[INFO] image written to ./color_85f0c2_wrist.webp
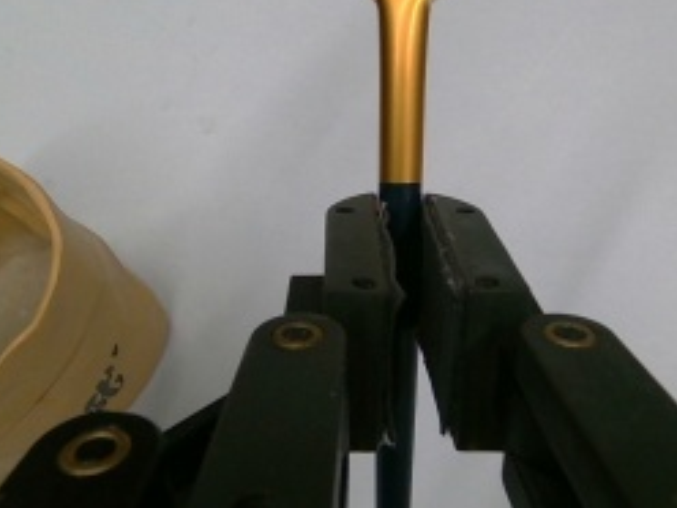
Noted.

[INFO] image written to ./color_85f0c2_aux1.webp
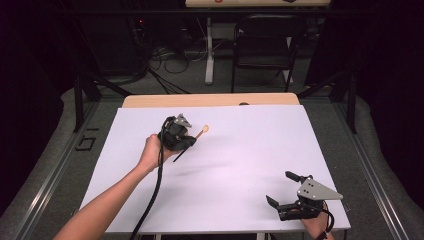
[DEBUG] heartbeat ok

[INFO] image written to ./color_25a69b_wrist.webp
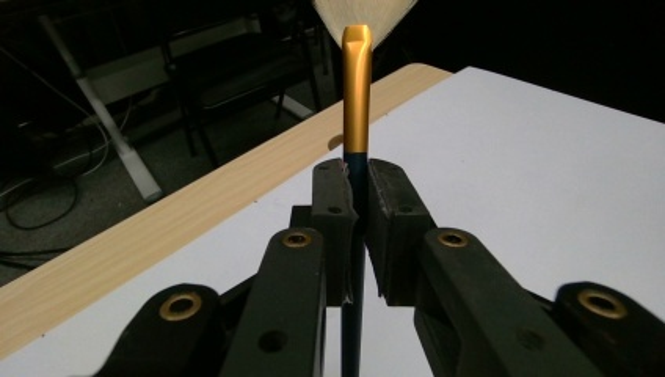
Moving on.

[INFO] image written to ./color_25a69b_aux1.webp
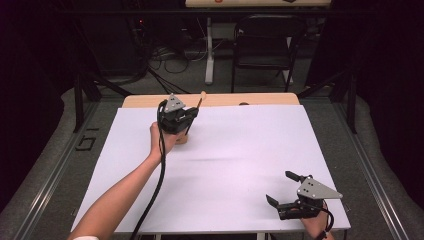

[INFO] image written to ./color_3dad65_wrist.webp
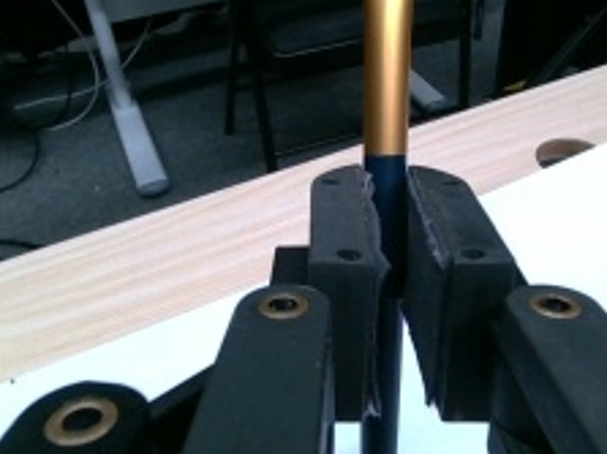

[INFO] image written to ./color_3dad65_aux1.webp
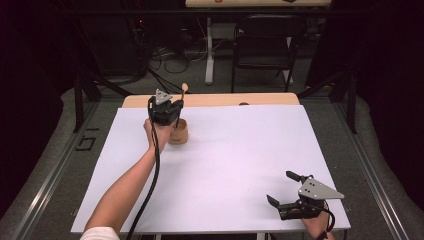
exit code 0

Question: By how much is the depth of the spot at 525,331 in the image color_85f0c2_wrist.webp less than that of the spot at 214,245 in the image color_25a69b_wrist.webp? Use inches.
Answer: 8.9 inches

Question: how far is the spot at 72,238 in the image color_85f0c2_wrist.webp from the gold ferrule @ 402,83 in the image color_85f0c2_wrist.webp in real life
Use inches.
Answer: Approx. 3.6 inches

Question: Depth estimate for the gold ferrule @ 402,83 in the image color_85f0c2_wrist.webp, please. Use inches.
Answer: Approx. 3.8 inches

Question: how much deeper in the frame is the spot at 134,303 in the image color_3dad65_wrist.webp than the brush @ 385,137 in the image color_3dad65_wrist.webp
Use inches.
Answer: Approx. 8.3 inches

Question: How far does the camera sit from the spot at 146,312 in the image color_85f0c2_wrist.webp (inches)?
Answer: Approx. 7.2 inches

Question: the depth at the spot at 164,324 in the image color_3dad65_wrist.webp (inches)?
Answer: Approx. 10.8 inches

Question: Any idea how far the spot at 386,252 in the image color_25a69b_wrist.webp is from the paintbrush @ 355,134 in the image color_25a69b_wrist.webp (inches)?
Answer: Approx. 1.4 inches

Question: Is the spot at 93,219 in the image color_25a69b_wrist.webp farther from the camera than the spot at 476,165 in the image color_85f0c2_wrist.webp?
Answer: Yes

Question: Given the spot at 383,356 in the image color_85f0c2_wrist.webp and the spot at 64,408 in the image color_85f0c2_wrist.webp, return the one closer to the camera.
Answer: The spot at 383,356 in the image color_85f0c2_wrist.webp

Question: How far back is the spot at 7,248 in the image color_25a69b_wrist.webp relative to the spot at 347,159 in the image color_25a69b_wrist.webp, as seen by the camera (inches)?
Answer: Approx. 41.6 inches

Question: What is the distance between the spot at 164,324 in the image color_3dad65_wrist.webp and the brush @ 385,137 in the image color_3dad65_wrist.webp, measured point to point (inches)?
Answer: Approx. 7.9 inches

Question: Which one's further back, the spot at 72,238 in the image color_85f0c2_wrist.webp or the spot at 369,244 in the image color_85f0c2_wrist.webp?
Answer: The spot at 72,238 in the image color_85f0c2_wrist.webp

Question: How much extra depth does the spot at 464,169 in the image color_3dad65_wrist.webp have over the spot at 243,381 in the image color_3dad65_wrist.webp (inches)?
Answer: Approx. 12.1 inches

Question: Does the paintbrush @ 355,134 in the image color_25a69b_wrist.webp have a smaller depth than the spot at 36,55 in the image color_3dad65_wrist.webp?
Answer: Yes

